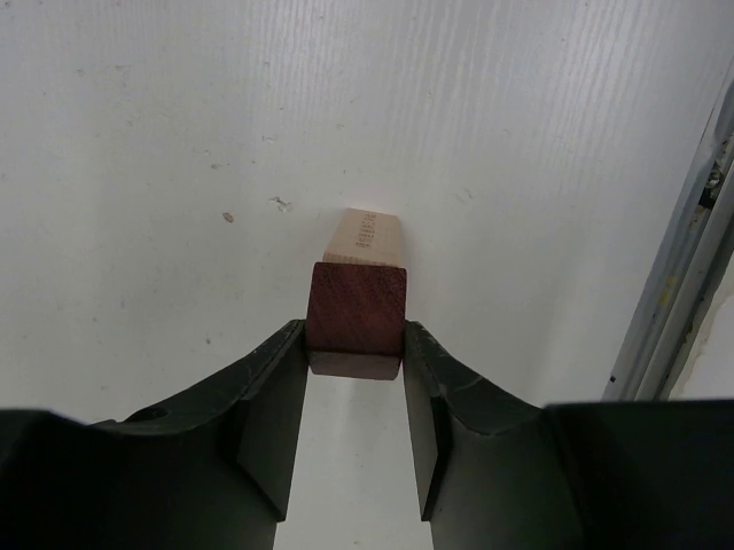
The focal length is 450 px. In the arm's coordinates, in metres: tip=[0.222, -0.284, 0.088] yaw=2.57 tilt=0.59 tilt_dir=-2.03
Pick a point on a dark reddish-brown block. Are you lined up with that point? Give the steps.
Dark reddish-brown block: pixel (356, 317)
Where the gripper would land: (352, 330)
Gap right in the picture ≈ 0.002 m
Gap up in the picture ≈ 0.008 m
Picture right, in the arm's axes = (cos(yaw), sin(yaw)) = (cos(2.57), sin(2.57)) = (-0.841, 0.541)
Picture up, in the arm's axes = (-sin(yaw), cos(yaw)) = (-0.541, -0.841)
Move = gap right · picture right + gap up · picture up = 0.002 · (-0.841, 0.541) + 0.008 · (-0.541, -0.841) = (-0.006, -0.006) m
New position = tip + move = (0.222, -0.284) + (-0.006, -0.006) = (0.216, -0.290) m
Length of the move = √((-0.006)² + (-0.006)²) = 0.008 m
Lined up (within 0.02 m)? 0.008 < 0.02, so yes
